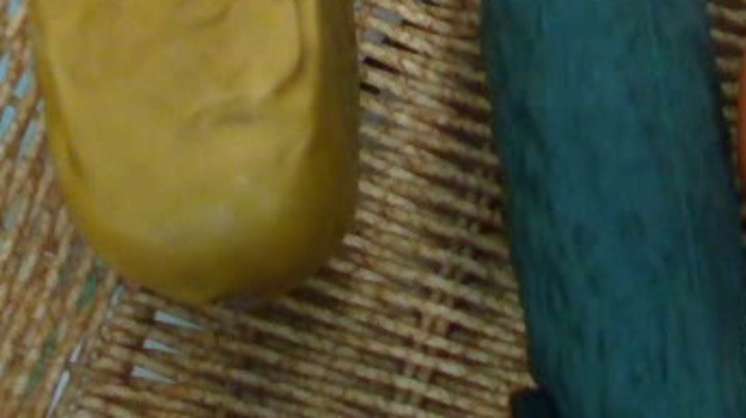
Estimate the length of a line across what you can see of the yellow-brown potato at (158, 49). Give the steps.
Physical span ≈ 5.3 cm
Edge pixels: (35, 55), (353, 40)
Span in the image = √((353 − 35)² + (55 − 40)²) = 318 px
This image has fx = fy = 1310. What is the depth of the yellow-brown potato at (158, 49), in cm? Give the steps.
Distance = focal length × physical span ÷ span in the image = 1310 × 5.3 ÷ 318 = 21.8 cm
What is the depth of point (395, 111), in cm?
25.7
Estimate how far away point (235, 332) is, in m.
0.249
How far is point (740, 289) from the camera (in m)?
0.186
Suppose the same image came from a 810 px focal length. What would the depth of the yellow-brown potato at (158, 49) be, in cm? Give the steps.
Distance = focal length × physical span ÷ span in the image = 810 × 5.3 ÷ 318 = 13.5 cm
